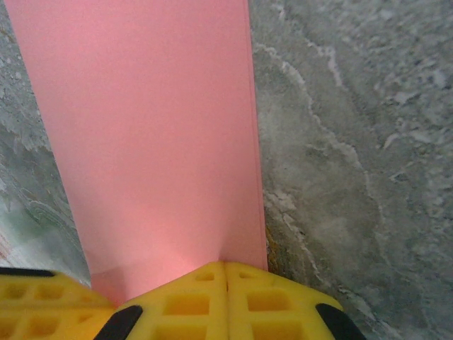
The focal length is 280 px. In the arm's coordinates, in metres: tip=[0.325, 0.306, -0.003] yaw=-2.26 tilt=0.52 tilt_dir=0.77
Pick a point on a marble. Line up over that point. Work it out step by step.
Marble: pixel (354, 74)
Going straight down, the gripper lands at: (230, 275)
Offset right in the picture: about 0.030 m
Offset up in the picture: about 0.065 m
Picture right, in the arm's axes = (cos(yaw), sin(yaw)) = (cos(-2.26), sin(-2.26)) = (-0.636, -0.772)
Picture up, in the arm's axes = (-sin(yaw), cos(yaw)) = (0.772, -0.636)
Move = offset right * picture right + offset up * picture up = 0.030 * (-0.636, -0.772) + 0.065 * (0.772, -0.636) = (0.031, -0.065) m
New position = tip + move = (0.325, 0.306) + (0.031, -0.065) = (0.356, 0.241) m
Distance to move = sqrt(0.031^2 + (-0.065)^2) = 0.072 m
Lined up before moving (within 0.02 m)? 0.072 >= 0.02, so no
